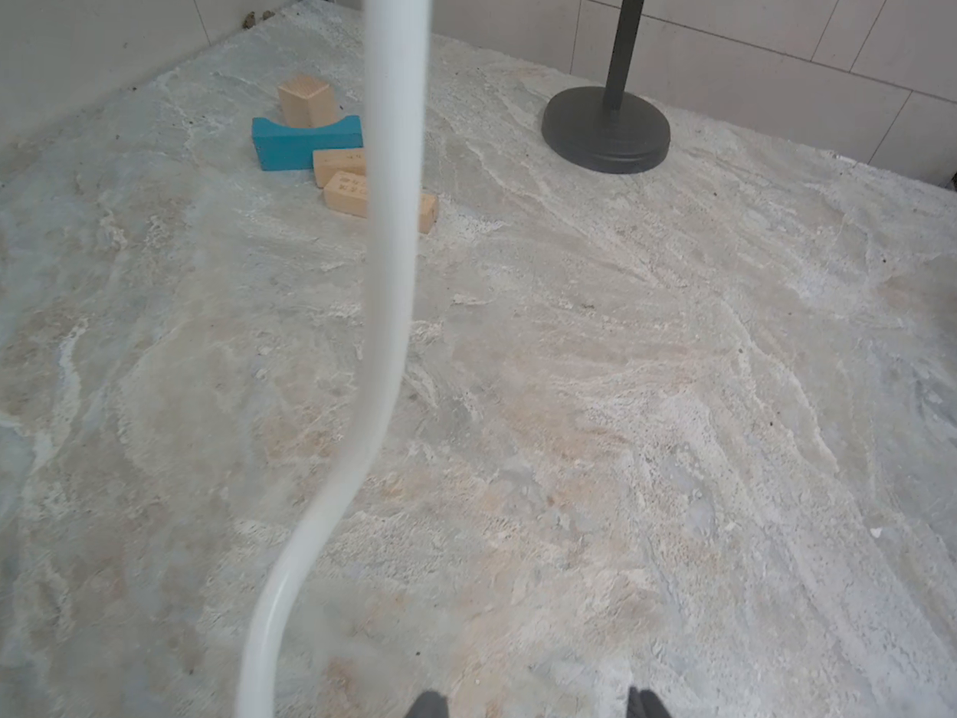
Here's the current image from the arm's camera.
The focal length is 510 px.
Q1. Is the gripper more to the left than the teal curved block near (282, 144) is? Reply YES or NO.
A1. NO.

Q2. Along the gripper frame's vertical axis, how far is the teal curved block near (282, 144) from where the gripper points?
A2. Move 8.2 centimeters up.

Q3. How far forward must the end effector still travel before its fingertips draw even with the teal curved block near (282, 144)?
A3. Roughly 34.5 centimeters ahead of the tips.

